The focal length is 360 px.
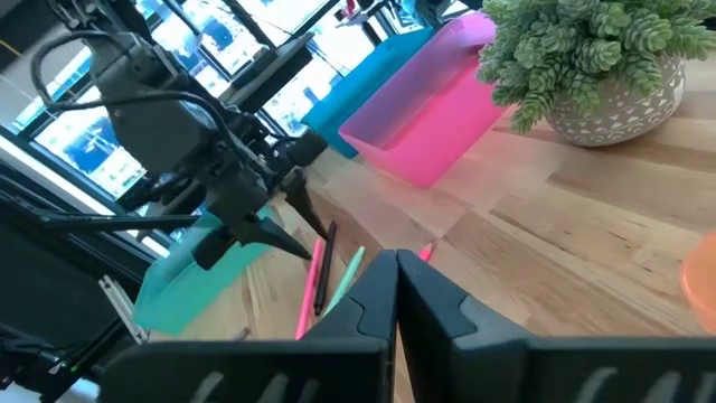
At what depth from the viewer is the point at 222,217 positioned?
14.04 inches

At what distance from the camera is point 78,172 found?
2900 mm

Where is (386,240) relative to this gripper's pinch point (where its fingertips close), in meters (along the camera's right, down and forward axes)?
(0.013, 0.023, 0.285)

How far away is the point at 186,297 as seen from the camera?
1.800ft

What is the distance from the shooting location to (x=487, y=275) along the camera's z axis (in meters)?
0.281

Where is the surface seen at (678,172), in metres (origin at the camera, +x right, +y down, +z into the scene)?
(0.210, -0.019, 0.240)

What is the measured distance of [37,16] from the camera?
248.6 cm

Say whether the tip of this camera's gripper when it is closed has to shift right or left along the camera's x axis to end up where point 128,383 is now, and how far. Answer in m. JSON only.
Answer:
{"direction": "left", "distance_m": 0.034}

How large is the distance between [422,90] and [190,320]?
0.511 metres

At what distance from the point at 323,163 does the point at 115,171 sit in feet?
10.144

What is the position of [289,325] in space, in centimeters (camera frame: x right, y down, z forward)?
(-8.3, 13.6, 39.7)

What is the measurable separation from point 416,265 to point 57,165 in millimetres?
3671

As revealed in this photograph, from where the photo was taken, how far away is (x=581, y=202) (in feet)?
0.895

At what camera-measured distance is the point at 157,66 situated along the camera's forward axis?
335mm

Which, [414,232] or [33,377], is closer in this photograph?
[414,232]

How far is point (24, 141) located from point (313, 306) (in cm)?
345.6

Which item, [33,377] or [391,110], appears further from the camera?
[33,377]

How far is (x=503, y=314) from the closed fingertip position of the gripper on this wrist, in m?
0.175

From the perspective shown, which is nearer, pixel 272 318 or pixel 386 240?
pixel 386 240

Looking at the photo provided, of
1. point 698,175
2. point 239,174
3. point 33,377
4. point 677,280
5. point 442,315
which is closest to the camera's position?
point 442,315

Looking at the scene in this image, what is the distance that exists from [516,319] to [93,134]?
140.43 inches

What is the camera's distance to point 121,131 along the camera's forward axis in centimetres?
28.1

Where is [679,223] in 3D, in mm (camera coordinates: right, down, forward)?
(192, 13, 219)

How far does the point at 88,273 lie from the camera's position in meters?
0.664

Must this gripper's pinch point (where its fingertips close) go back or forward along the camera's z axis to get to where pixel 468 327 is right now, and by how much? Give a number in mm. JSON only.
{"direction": "back", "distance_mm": 47}

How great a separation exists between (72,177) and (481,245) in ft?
11.649

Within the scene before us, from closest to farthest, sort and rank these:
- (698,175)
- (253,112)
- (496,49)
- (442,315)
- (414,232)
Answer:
(442,315) → (698,175) → (496,49) → (414,232) → (253,112)
